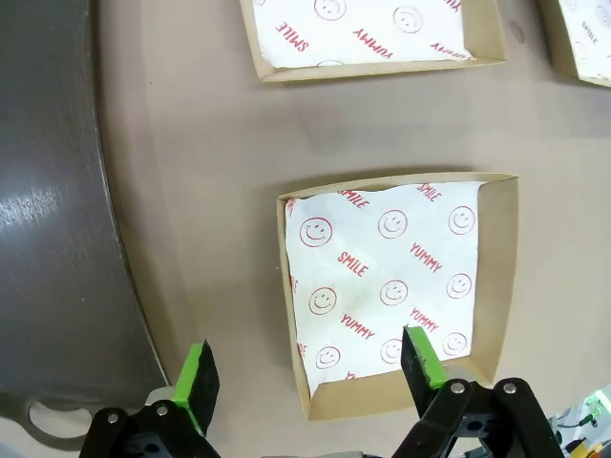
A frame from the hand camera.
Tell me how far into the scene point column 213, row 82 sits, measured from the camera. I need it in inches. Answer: The camera is 6.8 in from point column 213, row 82.
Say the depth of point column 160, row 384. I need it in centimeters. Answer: I'd say 21.8 cm.
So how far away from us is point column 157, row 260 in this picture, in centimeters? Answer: That's 19.6 cm.
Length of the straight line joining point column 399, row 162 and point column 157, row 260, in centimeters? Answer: Approximately 15.4 cm.
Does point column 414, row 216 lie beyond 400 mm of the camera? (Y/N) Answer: N
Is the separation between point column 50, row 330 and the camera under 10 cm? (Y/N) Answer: N
